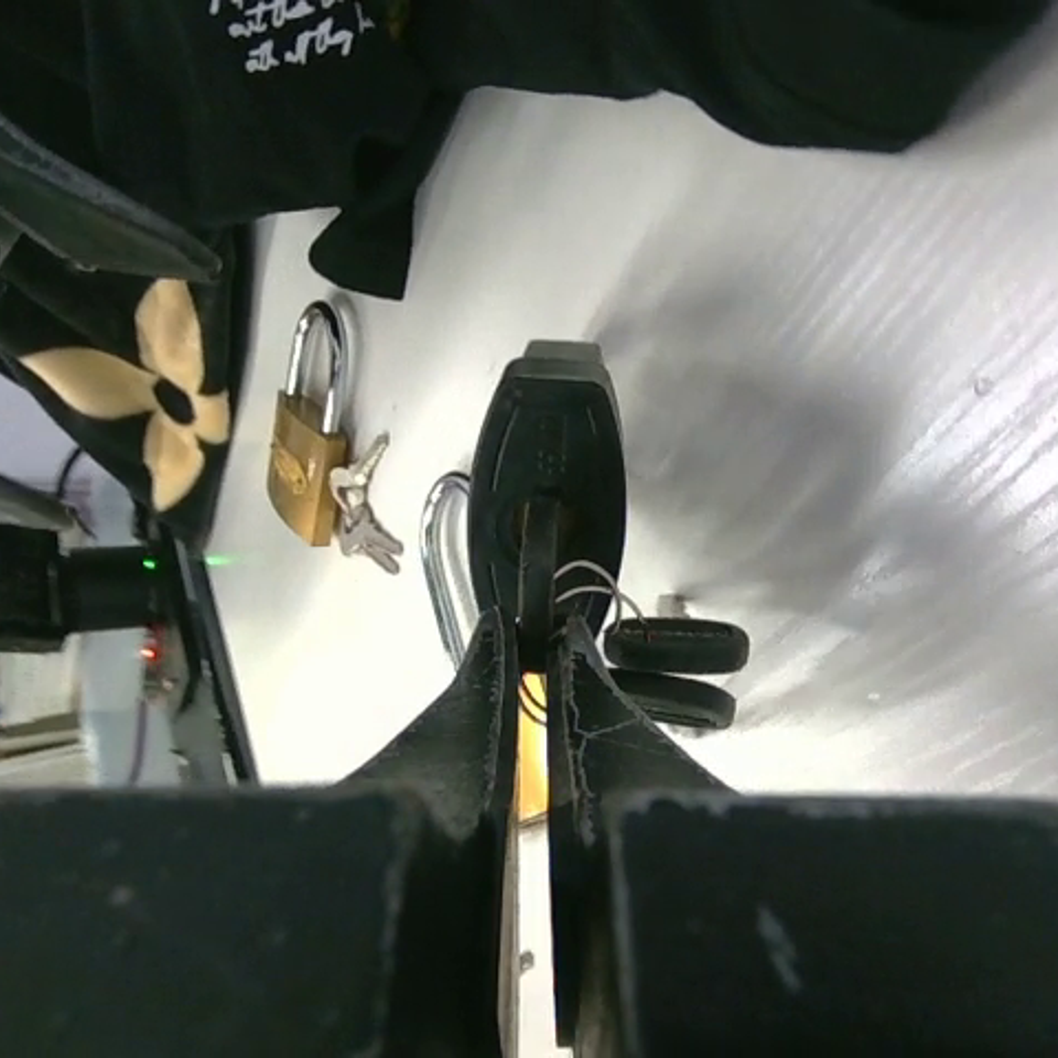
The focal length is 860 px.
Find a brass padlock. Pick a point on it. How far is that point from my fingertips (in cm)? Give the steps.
Where the fingertips would meet: at (538, 629), depth ≈ 14.9 cm
Brass padlock: at (307, 450), depth ≈ 36.9 cm
Ahead = object depth - fingertip depth = 36.9 - 14.9 = 22.0 cm
Right of the fingertips ≈ -10.1 cm
Down from the fingertips ≈ -5.2 cm
Distance = √(ahead² + right² + down²) = √(22.0² + (-10.1)² + (-5.2)²) = 24.8 cm
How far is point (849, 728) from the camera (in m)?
0.17
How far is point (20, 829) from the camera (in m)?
0.03
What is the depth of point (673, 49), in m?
0.16
